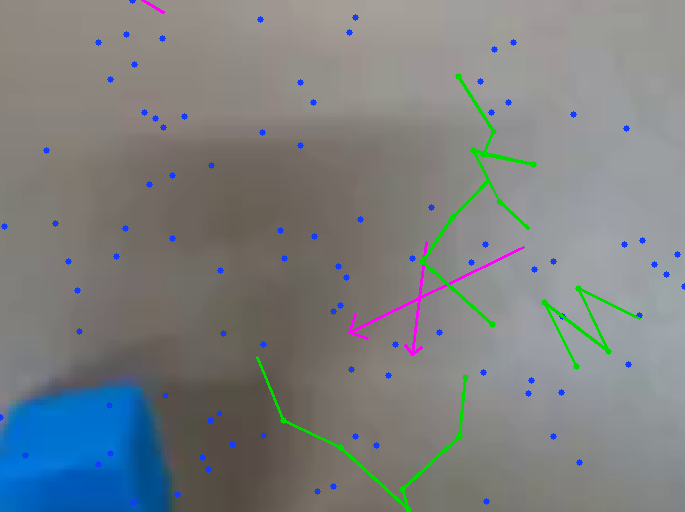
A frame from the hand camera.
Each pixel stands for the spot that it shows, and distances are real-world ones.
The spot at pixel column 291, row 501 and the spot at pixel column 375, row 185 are 5.1 cm apart.
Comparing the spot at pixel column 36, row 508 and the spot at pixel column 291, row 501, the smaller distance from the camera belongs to the spot at pixel column 36, row 508.
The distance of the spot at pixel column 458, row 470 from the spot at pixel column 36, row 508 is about 6.5 cm.
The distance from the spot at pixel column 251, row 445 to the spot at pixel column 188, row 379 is 1.4 cm.
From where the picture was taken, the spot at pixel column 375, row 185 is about 13.3 cm away.
